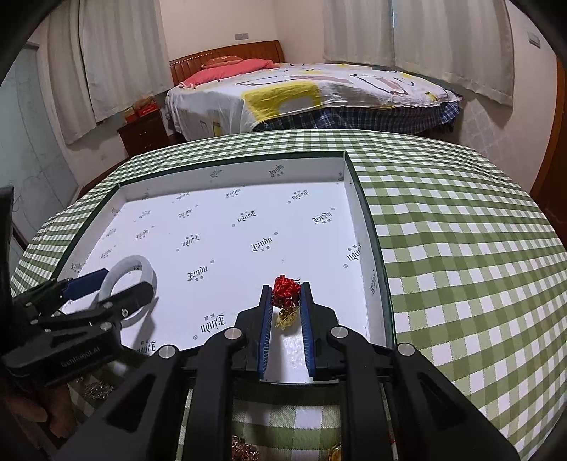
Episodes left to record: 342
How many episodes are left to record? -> There are 342 episodes left to record.
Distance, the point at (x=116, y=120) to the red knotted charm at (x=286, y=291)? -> roughly 2.597 m
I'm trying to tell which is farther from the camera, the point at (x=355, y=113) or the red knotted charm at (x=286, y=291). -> the point at (x=355, y=113)
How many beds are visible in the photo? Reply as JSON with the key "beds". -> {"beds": 1}
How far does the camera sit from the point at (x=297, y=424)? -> roughly 0.087 m
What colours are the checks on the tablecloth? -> Green and white
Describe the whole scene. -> A black gripper works over a shallow white tray with a dark rim, which sits on a checked tablecloth. The gripper has a small red and gold object between its fingers, and another black gripper at the left holds a pale ring. Behind the table are a bed with a patterned cover and some pale curtains.
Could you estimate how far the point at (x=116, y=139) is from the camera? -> roughly 1.634 m
